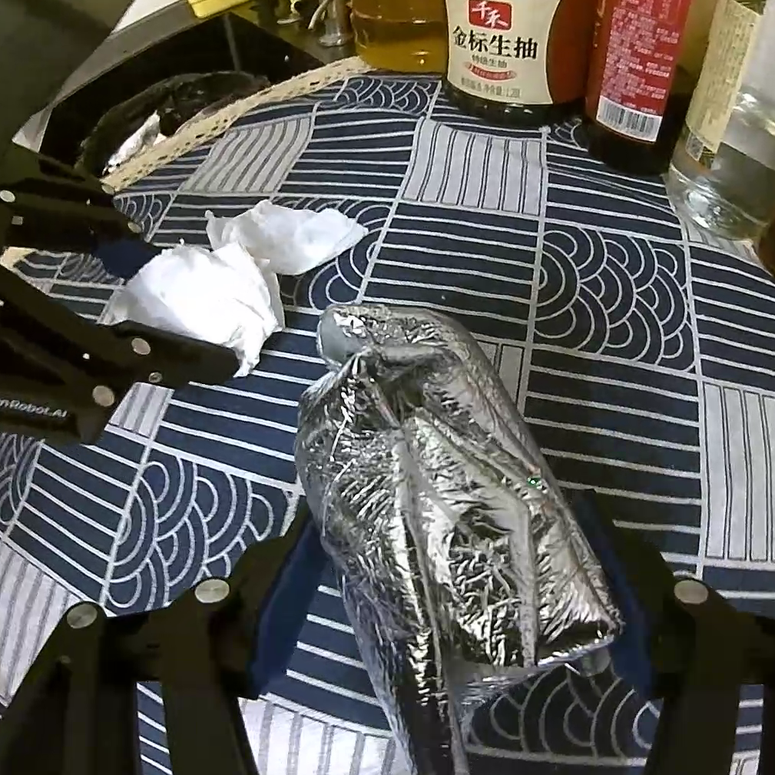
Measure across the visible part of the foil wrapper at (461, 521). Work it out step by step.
Real span: about 4.8 cm
Endpoints: (333, 566), (560, 487)
Span in pixels = sqrt((560 - 333)^2 + (566 - 487)^2) = 240 px
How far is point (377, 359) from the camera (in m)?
0.10
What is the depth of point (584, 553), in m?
0.08
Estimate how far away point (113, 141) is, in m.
0.43
